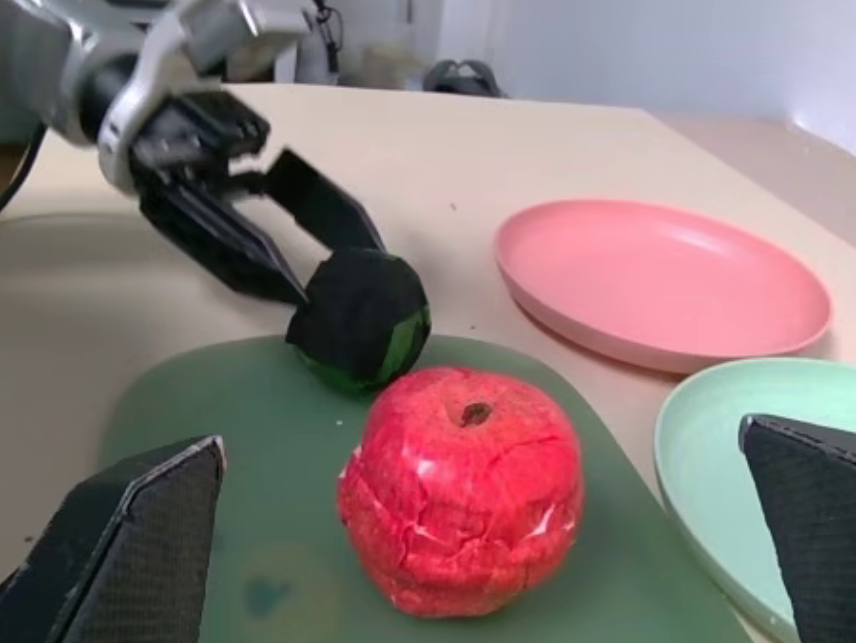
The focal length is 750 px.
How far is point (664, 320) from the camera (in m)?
0.417
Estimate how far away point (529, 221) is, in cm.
48.4
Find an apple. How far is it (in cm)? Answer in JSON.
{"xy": [463, 478], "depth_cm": 20.2}
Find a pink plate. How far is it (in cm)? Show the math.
Pixel: (657, 288)
Edge pixels: (497, 247), (823, 328)
Apparent size = sqrt((823 - 497)^2 + (328 - 247)^2) = 336 px
True size ≈ 18.6 cm
Depth = focal length * true size / apparent size = 750 * 18.6 / 336 = 41.5 cm
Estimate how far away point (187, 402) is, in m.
0.313
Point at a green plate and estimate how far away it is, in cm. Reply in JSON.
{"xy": [708, 487], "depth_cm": 30.2}
